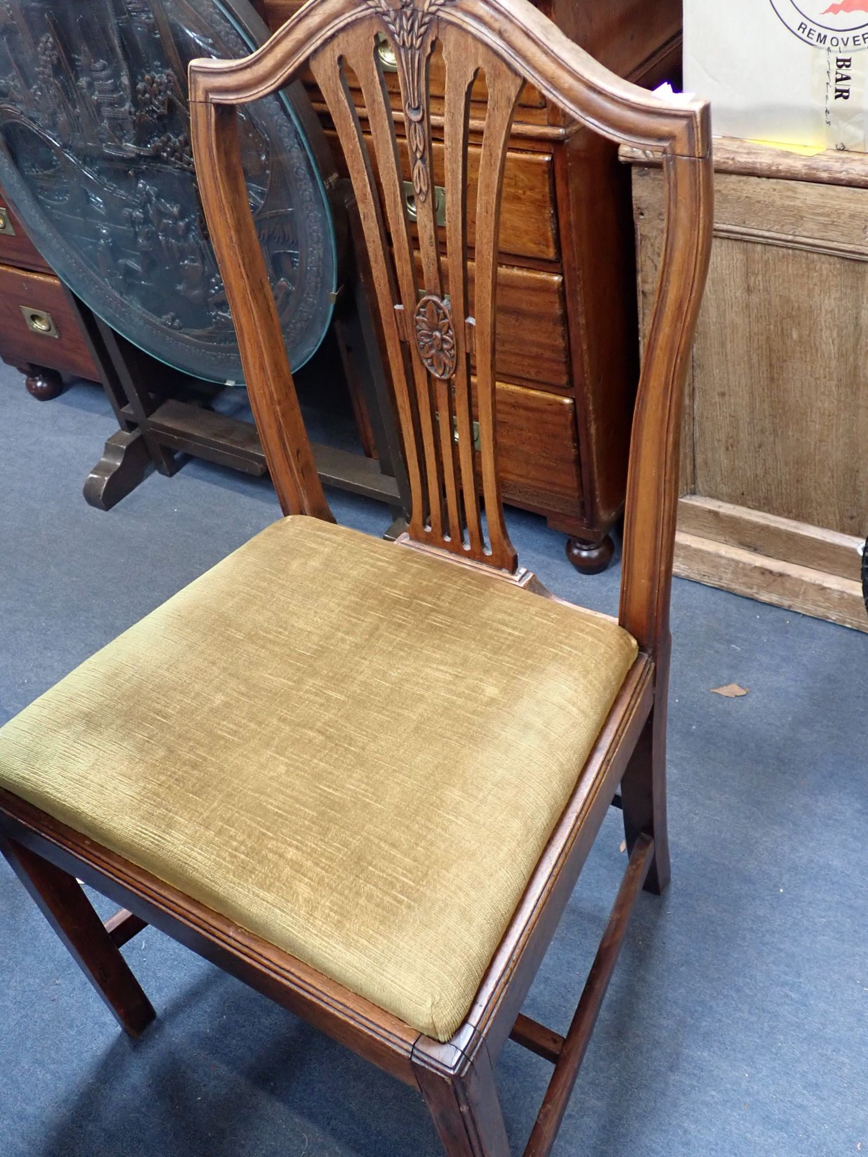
Measured end to end, the carved rosette medallion @ (436, 336) is approximately 0.08 metres.
The back chair leg @ (648, 795) has a depth from the camera of 1.69 metres.
The distance between the camera and the carved rosette medallion @ (436, 336) comes out to 1.50 metres.
The back chair leg @ (648, 795) is roughly 0.05 metres across.
